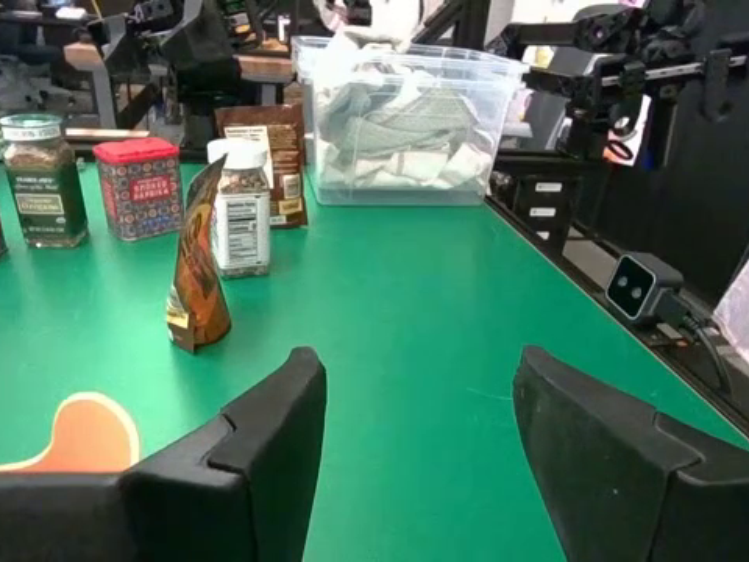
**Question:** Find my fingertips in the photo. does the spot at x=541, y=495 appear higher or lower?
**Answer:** The spot at x=541, y=495 is lower in the photo.

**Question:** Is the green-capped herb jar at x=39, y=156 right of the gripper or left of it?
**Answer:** I'm going with left.

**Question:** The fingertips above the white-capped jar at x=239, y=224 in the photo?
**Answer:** Nope.

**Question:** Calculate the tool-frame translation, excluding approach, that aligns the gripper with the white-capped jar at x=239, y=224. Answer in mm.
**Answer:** You'd move 117 millimeters to the left and 37 millimeters down.

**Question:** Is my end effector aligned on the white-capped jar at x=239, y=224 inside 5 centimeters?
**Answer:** Nope.

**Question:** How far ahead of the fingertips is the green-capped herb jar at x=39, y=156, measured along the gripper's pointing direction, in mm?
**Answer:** 327 millimeters.

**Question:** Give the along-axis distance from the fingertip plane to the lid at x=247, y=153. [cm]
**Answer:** Still 30.0 centimeters.

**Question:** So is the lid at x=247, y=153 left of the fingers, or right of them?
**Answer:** Left, I think.

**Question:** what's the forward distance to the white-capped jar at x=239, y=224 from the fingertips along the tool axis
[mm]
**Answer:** 301 millimeters from the fingertips.

